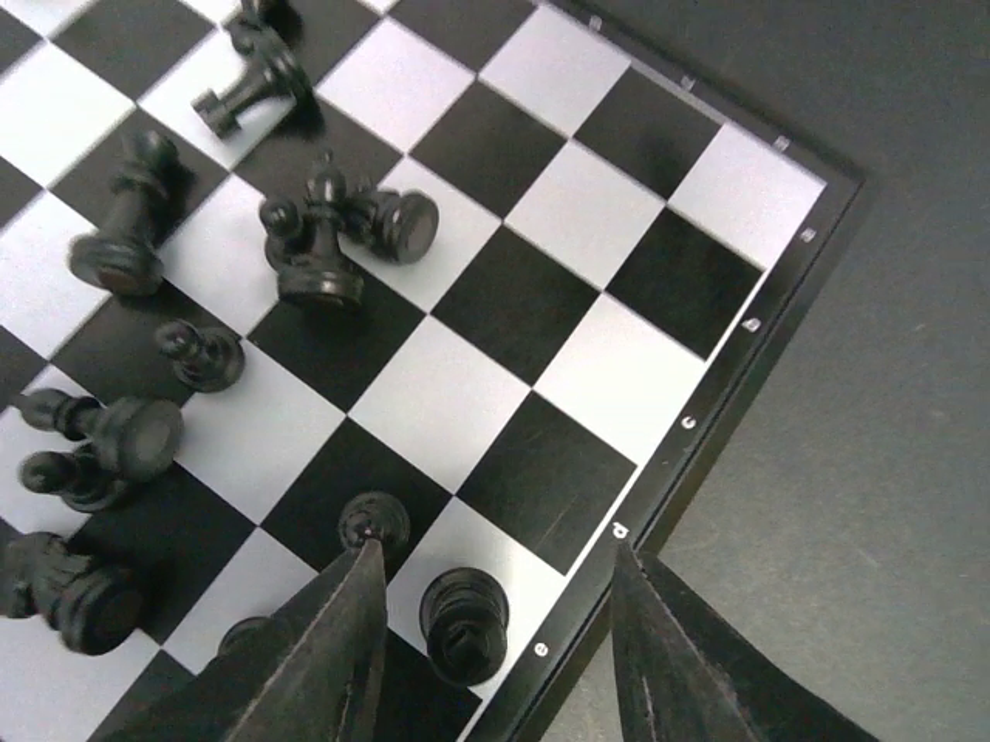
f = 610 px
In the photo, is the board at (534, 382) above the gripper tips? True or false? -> True.
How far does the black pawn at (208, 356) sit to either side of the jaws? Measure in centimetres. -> Probably 6.5 centimetres to the left.
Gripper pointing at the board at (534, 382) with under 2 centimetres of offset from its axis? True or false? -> True.
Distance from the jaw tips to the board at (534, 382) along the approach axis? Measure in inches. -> 2.4 inches from the fingertips.
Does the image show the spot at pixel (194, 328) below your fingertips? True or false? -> False.
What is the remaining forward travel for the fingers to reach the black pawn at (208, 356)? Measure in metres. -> 0.049 metres forward.
